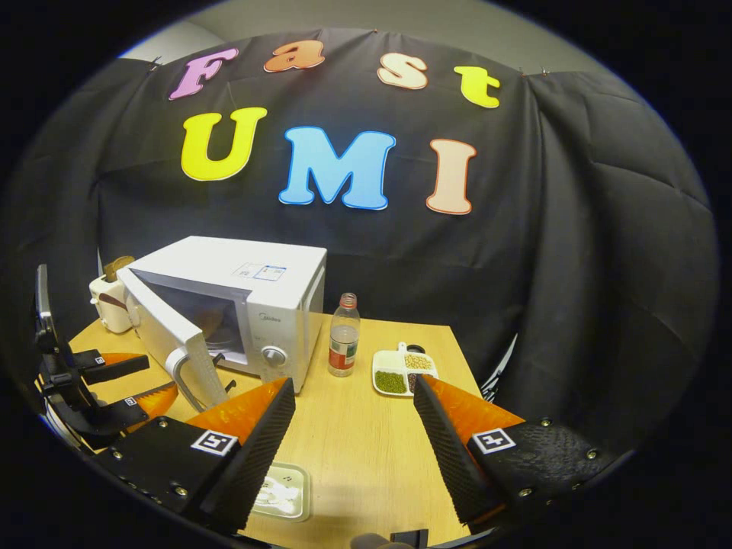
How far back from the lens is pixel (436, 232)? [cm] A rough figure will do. 76 centimeters
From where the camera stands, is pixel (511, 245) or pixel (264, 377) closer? pixel (264, 377)
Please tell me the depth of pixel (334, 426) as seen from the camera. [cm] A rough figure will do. 35 centimeters
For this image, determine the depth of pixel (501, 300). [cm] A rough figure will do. 83 centimeters
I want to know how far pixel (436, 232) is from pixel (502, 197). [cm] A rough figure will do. 30 centimeters
